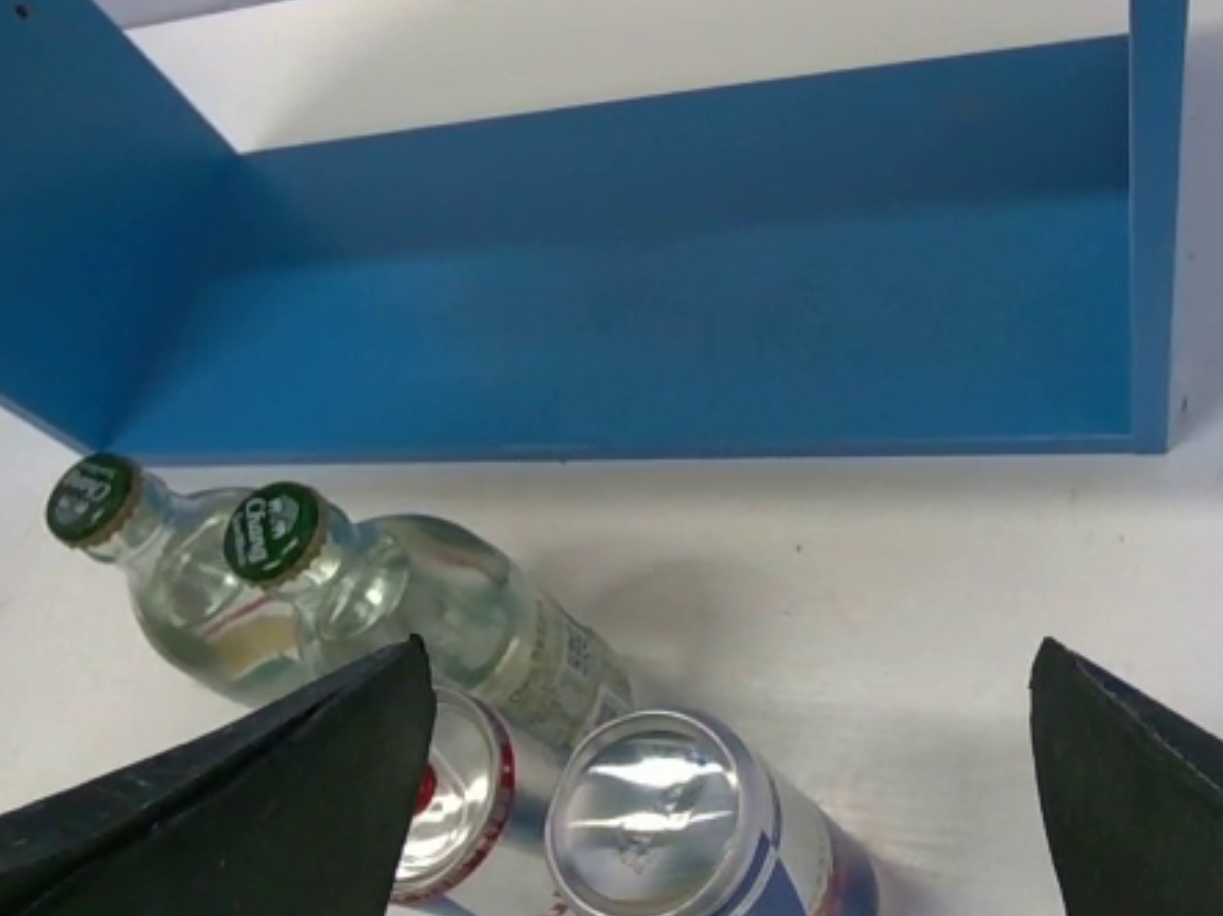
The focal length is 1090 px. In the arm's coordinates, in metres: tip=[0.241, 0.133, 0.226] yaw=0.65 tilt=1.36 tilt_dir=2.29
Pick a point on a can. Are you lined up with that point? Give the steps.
Can: pixel (682, 848)
Going straight down, the gripper lands at: (978, 913)
Offset right in the image: about -0.041 m
Offset up in the image: about -0.004 m
Image right, in the arm's axes = (cos(yaw), sin(yaw)) = (cos(0.65), sin(0.65)) = (0.796, 0.605)
Image up, in the arm's axes = (-sin(yaw), cos(yaw)) = (-0.605, 0.796)
Move = offset right * image right + offset up * image up = -0.041 * (0.796, 0.605) + (-0.004) * (-0.605, 0.796) = (-0.030, -0.028) m
New position = tip + move = (0.241, 0.133) + (-0.030, -0.028) = (0.211, 0.105) m
Distance to move = sqrt((-0.030)^2 + (-0.028)^2) = 0.041 m
Lined up (within 0.02 m)? 0.041 >= 0.02, so no
